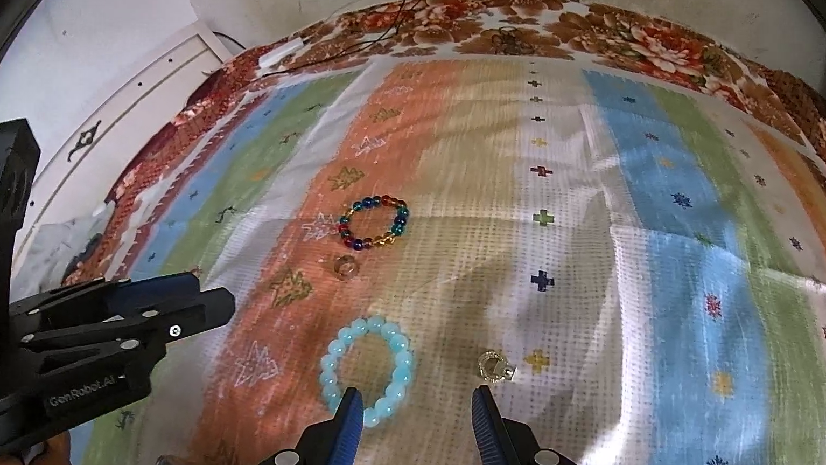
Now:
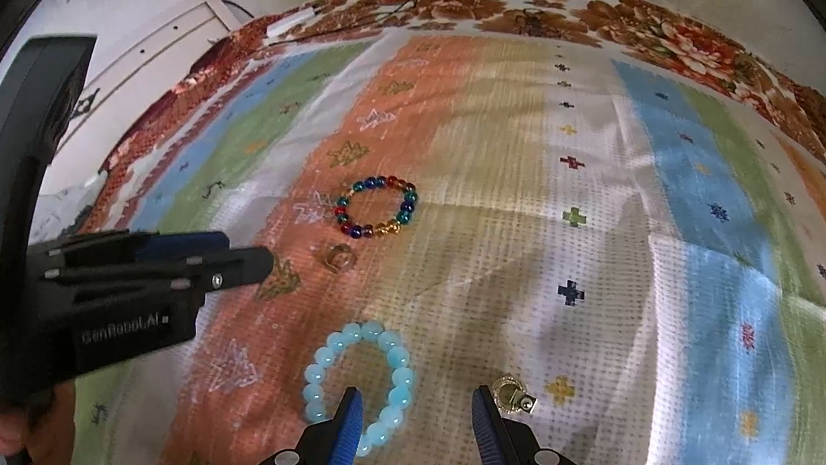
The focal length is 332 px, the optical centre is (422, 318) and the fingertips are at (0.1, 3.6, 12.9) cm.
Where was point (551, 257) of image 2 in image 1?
[523, 253]
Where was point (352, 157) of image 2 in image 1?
[350, 180]
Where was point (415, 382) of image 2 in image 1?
[414, 362]
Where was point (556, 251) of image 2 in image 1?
[528, 248]
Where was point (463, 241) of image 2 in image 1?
[449, 246]
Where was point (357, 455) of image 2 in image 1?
[368, 427]
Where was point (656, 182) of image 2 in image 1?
[620, 180]
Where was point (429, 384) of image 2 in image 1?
[426, 363]
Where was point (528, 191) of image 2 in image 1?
[502, 199]
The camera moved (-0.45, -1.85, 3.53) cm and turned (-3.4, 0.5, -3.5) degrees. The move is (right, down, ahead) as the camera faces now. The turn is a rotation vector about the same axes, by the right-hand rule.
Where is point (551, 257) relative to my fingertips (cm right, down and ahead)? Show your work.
Same point in image 1: (523, 253)
Lens distortion: too large to triangulate
Depth ≈ 18.8 cm
Right of the camera ≈ 7.8 cm
Down from the camera ≈ -3.7 cm
Offset = (right, down, depth) - fingertips = (7.8, -3.7, 18.8) - (0.1, 3.6, 12.9) = (7.7, -7.3, 5.9) cm
If I closed now, would that point be between the fingertips? no
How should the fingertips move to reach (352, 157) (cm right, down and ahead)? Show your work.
Same point in image 1: (350, 180)
Lens distortion: too large to triangulate
Depth ≈ 26.6 cm
Right of the camera ≈ -6.2 cm
Down from the camera ≈ -14.4 cm
Offset = (right, down, depth) - fingertips = (-6.2, -14.4, 26.6) - (0.1, 3.6, 12.9) = (-6.3, -18.0, 13.7) cm
If I closed now, would that point be between the fingertips? no
